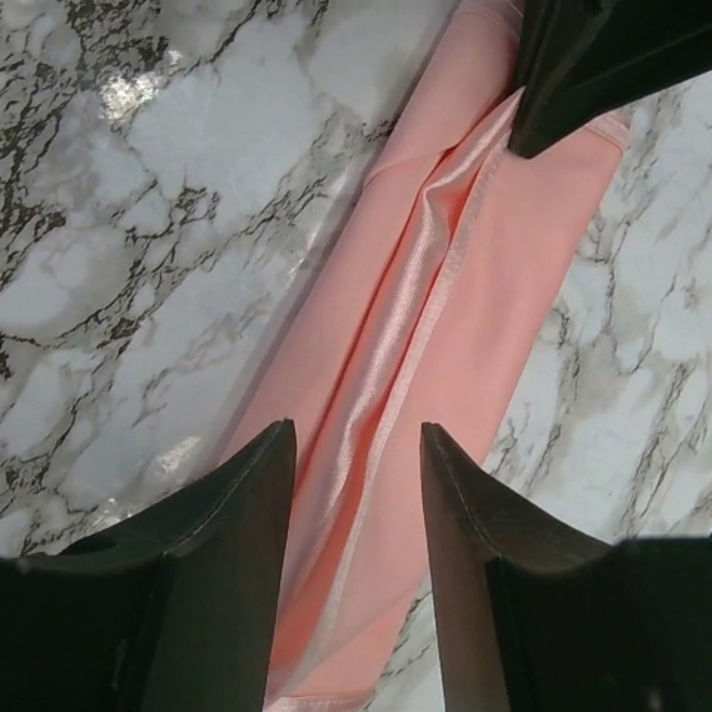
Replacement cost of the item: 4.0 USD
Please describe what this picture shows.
A folded pink cloth lies on a marble-patterned surface, with dark gripper fingers at the bottom of the view and another dark object touching the cloth at the upper right.
how far r the fingers from the napkin near column 479, row 282
Roughly is fine.
Approximately 86 mm
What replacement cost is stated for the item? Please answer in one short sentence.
The stated replacement cost is 4.0 USD.
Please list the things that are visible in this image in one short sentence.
The image shows a pink cloth, a marble-patterned surface, dark gripper fingers and another dark object at the upper right.
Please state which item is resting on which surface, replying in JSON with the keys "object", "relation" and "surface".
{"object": "pink cloth", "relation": "on", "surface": "marble-patterned surface"}
